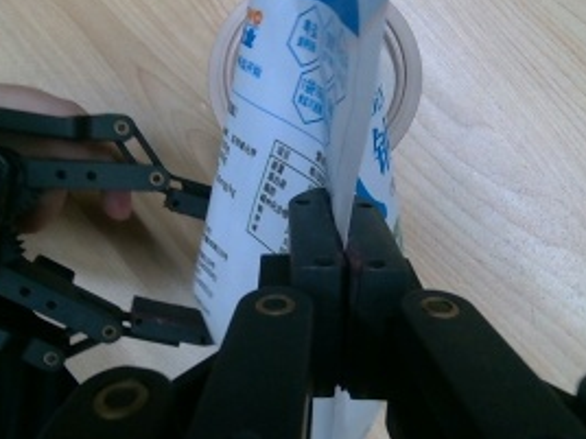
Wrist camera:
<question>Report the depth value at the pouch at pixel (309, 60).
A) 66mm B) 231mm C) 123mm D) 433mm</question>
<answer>C</answer>
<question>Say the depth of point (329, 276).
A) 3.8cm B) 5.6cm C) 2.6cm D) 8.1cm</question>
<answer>D</answer>
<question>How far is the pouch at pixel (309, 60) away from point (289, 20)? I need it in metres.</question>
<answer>0.011m.</answer>
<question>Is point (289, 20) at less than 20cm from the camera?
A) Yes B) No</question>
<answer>A</answer>
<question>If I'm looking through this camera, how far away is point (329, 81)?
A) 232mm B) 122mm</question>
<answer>B</answer>
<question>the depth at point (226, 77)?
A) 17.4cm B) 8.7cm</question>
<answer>A</answer>
